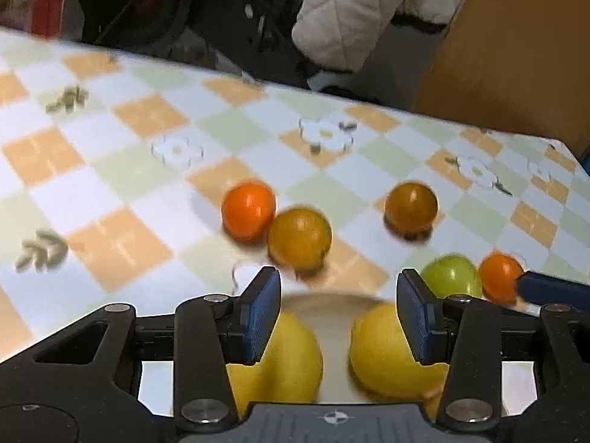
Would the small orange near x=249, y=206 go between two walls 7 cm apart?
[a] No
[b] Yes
b

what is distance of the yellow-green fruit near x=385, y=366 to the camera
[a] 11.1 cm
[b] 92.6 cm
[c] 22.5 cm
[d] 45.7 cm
c

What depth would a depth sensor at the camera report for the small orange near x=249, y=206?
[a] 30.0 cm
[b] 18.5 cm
a

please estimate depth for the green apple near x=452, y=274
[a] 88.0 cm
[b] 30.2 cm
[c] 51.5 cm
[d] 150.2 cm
b

